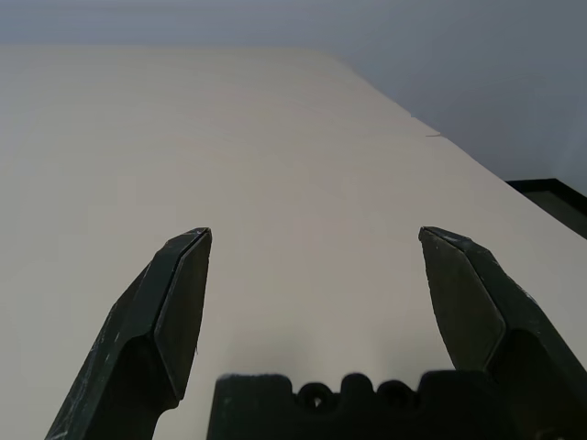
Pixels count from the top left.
Determine the distance from point (354, 383) to point (286, 369). Answer in millimeters. A rough figure will do. Answer: 128 mm
How far does point (579, 268) lie from the point of view of this shot (millimeters)? A rough figure will do. Answer: 253 mm
Between point (566, 43) and point (337, 355), how far is it (millimeters)? A rough figure will do. Answer: 1223 mm
What's the distance from my viewpoint to point (566, 43) (millimeters)? A rough figure will do. Answer: 984 mm
Estimate the camera's range to point (354, 383). Answer in millimeters. A rough figure will do. Answer: 60 mm
Tell me how far into the scene point (286, 369) sits, measured from the camera. Answer in millimeters. A rough figure will do. Answer: 179 mm
Assess if point (146, 98) is at a larger distance from the camera than point (337, 355). Write 1 for yes and 0 for no. Answer: 1
Give me the depth of point (332, 380). Answer in millimeters. A rough figure will do. Answer: 175 mm
